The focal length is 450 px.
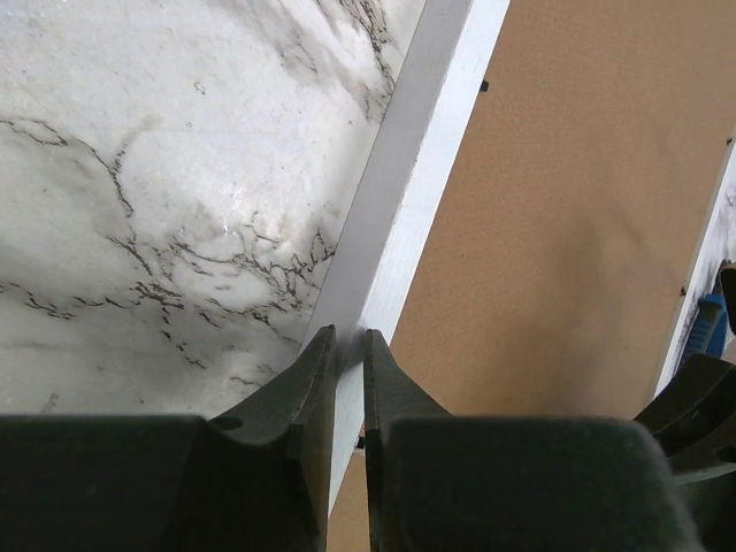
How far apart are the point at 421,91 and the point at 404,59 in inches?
0.84

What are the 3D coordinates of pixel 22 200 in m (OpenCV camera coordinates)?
(-0.084, -0.019, 0.107)

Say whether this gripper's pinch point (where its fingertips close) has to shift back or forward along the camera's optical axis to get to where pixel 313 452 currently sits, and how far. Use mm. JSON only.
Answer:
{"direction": "back", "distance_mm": 59}

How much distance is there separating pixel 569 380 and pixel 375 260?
0.221 meters

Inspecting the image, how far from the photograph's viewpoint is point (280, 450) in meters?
0.061

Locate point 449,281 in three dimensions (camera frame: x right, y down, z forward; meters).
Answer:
(0.035, 0.000, 0.203)

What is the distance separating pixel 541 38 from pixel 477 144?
0.066 metres

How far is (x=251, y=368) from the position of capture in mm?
155

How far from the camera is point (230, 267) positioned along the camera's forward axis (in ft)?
0.469

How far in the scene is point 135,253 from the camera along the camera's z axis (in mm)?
125

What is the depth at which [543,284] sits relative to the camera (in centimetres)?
26.0

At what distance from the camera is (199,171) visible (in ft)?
0.432

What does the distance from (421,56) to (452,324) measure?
114 millimetres

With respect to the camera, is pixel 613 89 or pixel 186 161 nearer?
pixel 186 161

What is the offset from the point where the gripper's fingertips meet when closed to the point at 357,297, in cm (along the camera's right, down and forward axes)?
(0.2, -1.4, 0.3)

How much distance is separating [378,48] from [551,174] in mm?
126

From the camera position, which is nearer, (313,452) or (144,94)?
(313,452)

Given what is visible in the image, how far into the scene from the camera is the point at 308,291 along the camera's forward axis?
0.537ft

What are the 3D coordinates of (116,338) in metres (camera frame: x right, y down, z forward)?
(-0.072, 0.016, 0.126)

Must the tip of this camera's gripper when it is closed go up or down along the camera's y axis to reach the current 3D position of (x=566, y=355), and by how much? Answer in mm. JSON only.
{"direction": "down", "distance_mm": 30}

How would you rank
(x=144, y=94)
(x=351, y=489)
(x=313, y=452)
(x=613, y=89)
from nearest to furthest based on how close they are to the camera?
1. (x=313, y=452)
2. (x=144, y=94)
3. (x=351, y=489)
4. (x=613, y=89)

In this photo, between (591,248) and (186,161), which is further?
(591,248)

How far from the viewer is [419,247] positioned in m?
0.160

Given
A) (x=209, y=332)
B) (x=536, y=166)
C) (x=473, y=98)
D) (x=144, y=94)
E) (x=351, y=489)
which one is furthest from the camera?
(x=536, y=166)

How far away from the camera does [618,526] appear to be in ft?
0.095

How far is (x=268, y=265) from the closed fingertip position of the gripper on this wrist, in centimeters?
3.7

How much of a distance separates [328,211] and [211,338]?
5.9 cm
